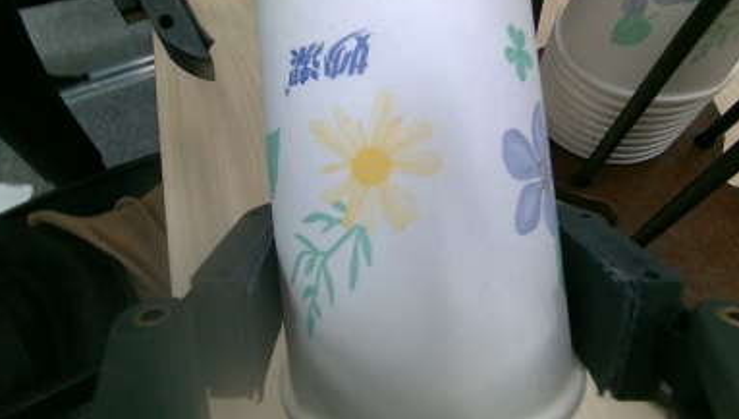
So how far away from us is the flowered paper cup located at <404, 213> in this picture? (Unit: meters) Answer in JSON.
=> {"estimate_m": 0.056}
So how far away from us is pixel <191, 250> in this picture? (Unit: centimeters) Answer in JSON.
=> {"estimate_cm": 20.9}
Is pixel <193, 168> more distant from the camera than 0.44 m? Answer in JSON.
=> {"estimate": false}
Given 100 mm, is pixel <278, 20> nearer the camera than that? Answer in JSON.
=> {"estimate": true}
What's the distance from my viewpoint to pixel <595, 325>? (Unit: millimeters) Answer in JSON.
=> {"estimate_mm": 66}
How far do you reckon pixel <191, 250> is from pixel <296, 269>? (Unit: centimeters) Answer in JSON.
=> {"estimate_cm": 16.5}
